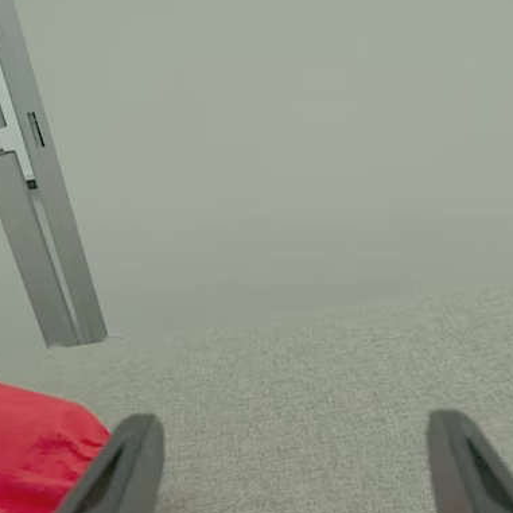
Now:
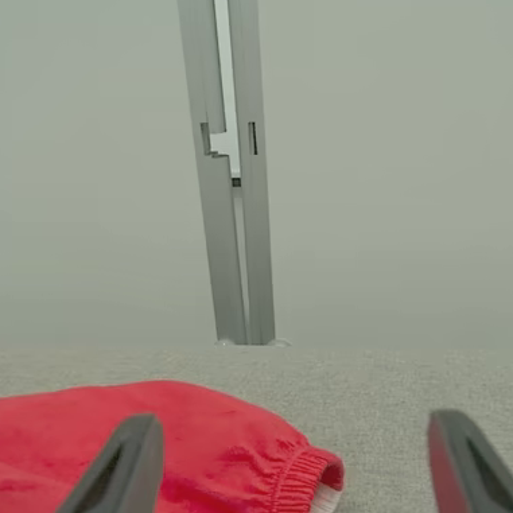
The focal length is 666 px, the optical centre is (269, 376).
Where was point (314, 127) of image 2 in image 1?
[99, 110]
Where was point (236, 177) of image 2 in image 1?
[29, 177]
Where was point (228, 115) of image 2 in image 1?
[4, 109]
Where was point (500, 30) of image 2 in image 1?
out of view
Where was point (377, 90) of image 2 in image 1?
[156, 64]
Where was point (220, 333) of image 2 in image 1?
[47, 337]
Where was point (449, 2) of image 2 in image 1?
out of view
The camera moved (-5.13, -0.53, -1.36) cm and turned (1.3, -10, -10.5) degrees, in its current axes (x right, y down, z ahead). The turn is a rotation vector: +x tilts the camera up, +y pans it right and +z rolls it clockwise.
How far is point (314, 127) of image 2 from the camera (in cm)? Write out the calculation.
In image 1: (99, 110)
Lens distortion: small
With the camera's turn undone = (99, 110) rotated by (-1.3, 10, 10.5) degrees = (267, 118)
Parallax in x = 267 - 314 = -47 px
Pixels from centre = 267 - 269 = -2 px
Depth = (focal length · move right - pixels from centre · move ahead) / parallax = (666 · (-5.13) - (-2) · (-1.36)) / (-47) = (-3416.58 - 2.72) / (-47) = -3419.3 / (-47) = 72.8 cm
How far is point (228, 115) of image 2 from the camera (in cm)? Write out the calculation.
In image 1: (4, 109)
Lens distortion: small
With the camera's turn undone = (4, 109) rotated by (-1.3, 10, 10.5) degrees = (180, 107)
Parallax in x = 180 - 228 = -48 px
Pixels from centre = 180 - 269 = -89 px
Depth = (focal length · move right - pixels from centre · move ahead) / parallax = (666 · (-5.13) - (-89) · (-1.36)) / (-48) = (-3416.58 - 121.04) / (-48) = -3537.62 / (-48) = 73.7 cm
